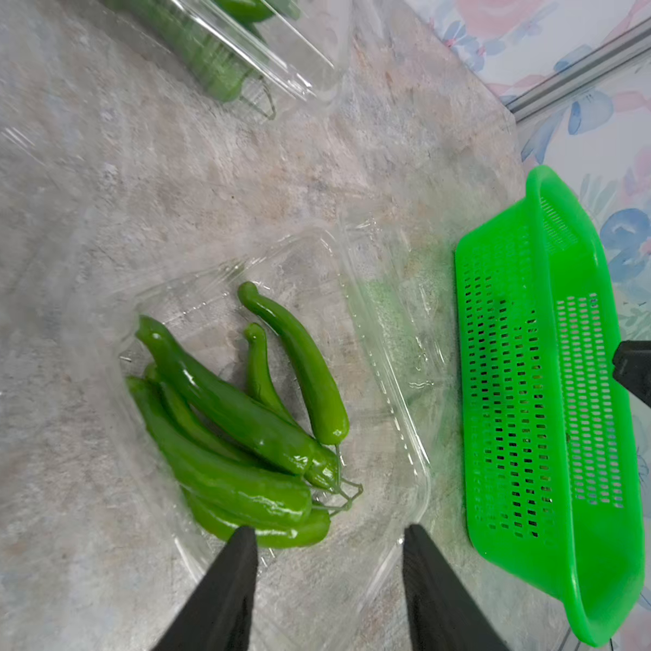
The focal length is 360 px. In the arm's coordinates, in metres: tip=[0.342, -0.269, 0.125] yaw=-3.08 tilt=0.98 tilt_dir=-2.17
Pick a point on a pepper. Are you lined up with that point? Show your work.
Pepper: pixel (330, 421)
Where the gripper would land, going straight down: (197, 495)
Gap right in the picture ≈ 0.073 m
Gap up in the picture ≈ 0.030 m
Picture right, in the arm's axes = (cos(yaw), sin(yaw)) = (cos(-3.08), sin(-3.08)) = (-0.998, -0.062)
Picture up, in the arm's axes = (-sin(yaw), cos(yaw)) = (0.062, -0.998)
Move = gap right · picture right + gap up · picture up = 0.073 · (-0.998, -0.062) + 0.030 · (0.062, -0.998) = (-0.071, -0.034) m
Goal = tip + move = (0.342, -0.269) + (-0.071, -0.034) = (0.271, -0.303) m
Distance to move = √((-0.071)² + (-0.034)²) = 0.079 m
Lined up (within 0.02 m)? 0.079 ≥ 0.02, so no
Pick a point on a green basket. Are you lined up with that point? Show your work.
Green basket: pixel (554, 516)
Where the gripper would land, going straight down: (197, 495)
Gap right in the picture ≈ 0.241 m
Gap up in the picture ≈ -0.032 m
Picture right, in the arm's axes = (cos(yaw), sin(yaw)) = (cos(-3.08), sin(-3.08)) = (-0.998, -0.062)
Picture up, in the arm's axes = (-sin(yaw), cos(yaw)) = (0.062, -0.998)
Move = gap right · picture right + gap up · picture up = 0.241 · (-0.998, -0.062) + (-0.032) · (0.062, -0.998) = (-0.243, 0.017) m
Goal = tip + move = (0.342, -0.269) + (-0.243, 0.017) = (0.099, -0.252) m
Distance to move = √((-0.243)² + 0.017²) = 0.244 m
Lined up (within 0.02 m)? 0.244 ≥ 0.02, so no
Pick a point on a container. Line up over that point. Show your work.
Container: pixel (315, 584)
Where the gripper would land, going straight down: (197, 495)
Gap right in the picture ≈ 0.089 m
Gap up in the picture ≈ -0.060 m
Picture right, in the arm's axes = (cos(yaw), sin(yaw)) = (cos(-3.08), sin(-3.08)) = (-0.998, -0.062)
Picture up, in the arm's axes = (-sin(yaw), cos(yaw)) = (0.062, -0.998)
Move = gap right · picture right + gap up · picture up = 0.089 · (-0.998, -0.062) + (-0.060) · (0.062, -0.998) = (-0.093, 0.054) m
Goal = tip + move = (0.342, -0.269) + (-0.093, 0.054) = (0.249, -0.215) m
Distance to move = √((-0.093)² + 0.054²) = 0.108 m
Lined up before the move (within 0.02 m)? 0.108 ≥ 0.02, so no
